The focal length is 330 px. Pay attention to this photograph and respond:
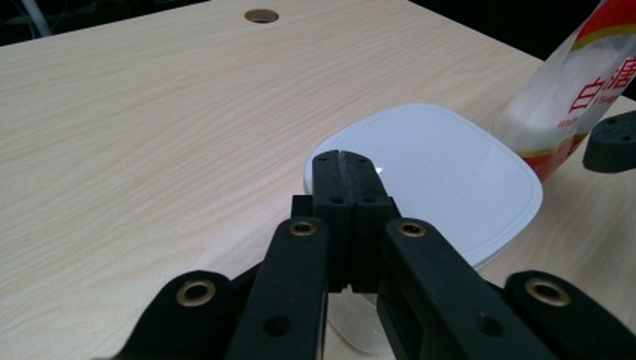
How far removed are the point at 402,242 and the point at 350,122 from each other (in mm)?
262

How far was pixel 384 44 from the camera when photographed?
43.8 cm

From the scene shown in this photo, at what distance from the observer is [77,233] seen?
0.22 m

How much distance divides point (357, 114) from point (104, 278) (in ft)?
0.83

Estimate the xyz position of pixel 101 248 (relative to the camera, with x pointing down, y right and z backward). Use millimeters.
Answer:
(46, -143, -214)

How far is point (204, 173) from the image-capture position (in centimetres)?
26.3

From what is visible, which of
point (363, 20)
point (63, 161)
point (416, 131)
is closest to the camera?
point (416, 131)

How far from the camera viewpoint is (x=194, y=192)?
0.25 meters

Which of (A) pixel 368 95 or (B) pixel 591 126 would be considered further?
(A) pixel 368 95

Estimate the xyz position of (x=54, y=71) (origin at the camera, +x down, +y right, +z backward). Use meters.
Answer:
(-0.113, -0.273, -0.335)

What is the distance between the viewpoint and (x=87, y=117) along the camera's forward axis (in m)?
0.29

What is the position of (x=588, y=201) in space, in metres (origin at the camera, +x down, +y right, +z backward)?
(0.020, 0.237, -0.280)

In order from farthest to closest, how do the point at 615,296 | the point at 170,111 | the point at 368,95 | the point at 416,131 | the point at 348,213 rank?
1. the point at 368,95
2. the point at 170,111
3. the point at 615,296
4. the point at 416,131
5. the point at 348,213

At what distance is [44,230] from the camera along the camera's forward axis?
8.60 inches

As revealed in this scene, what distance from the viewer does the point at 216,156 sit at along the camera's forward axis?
276 mm

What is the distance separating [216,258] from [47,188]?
0.14 m

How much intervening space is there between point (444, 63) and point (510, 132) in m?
0.24

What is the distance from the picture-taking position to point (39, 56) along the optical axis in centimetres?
35.1

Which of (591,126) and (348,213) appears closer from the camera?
(348,213)

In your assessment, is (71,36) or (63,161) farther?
(71,36)

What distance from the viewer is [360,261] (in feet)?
0.28

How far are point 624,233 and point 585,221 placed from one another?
0.094 feet

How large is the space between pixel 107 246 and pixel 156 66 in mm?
223
